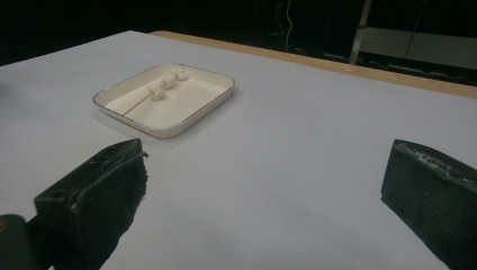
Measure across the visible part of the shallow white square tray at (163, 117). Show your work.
Actual size ≈ 15.6 cm
Edges: (120, 120), (223, 75)
Apparent size = sqrt((223 - 120)^2 + (120 - 75)^2) = 112 px
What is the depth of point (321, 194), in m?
0.21
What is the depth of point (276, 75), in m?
0.40
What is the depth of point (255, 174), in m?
0.23
